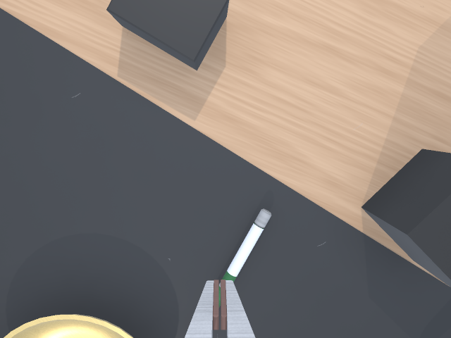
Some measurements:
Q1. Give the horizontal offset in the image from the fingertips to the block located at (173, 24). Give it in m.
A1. 0.023 m left

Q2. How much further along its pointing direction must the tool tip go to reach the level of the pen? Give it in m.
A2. Approximately 0.072 m

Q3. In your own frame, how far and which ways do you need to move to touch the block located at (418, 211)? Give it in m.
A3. 0.104 m right, then 0.022 m up, then 0.035 m forward

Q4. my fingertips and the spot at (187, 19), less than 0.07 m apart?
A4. No

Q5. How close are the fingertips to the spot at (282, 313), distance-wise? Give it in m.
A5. Approximately 0.110 m

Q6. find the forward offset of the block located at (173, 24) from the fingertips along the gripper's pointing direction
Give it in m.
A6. Approximately 0.047 m

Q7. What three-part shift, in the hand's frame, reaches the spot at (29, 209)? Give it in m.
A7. 0.121 m left, then 0.012 m up, then 0.076 m forward

